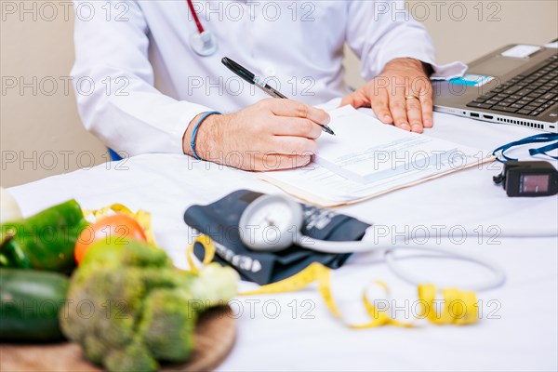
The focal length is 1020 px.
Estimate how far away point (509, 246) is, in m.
0.936
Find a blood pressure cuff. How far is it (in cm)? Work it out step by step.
Position in the image: (268, 262)
Edge pixels: (184, 219), (361, 238)
Size in pixels = √((361 − 184)² + (238 − 219)²) = 178 px
True size ≈ 16.0 cm
Depth = focal length × true size ÷ size in pixels = 1020 × 16.0 ÷ 178 = 91.7 cm
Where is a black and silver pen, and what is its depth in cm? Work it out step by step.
Position in the image: (259, 84)
Edge pixels: (222, 59), (334, 134)
Size in pixels = √((334 − 222)² + (134 − 59)²) = 135 px
True size ≈ 16.6 cm
Depth = focal length × true size ÷ size in pixels = 1020 × 16.6 ÷ 135 = 125.4 cm
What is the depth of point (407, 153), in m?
1.131
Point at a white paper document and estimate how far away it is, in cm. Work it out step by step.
Position in the image: (371, 160)
Edge pixels: (261, 177), (484, 152)
Size in pixels = √((484 − 261)² + (177 − 152)²) = 224 px
True size ≈ 24.6 cm
Depth = focal length × true size ÷ size in pixels = 1020 × 24.6 ÷ 224 = 112.0 cm
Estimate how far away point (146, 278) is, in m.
0.751
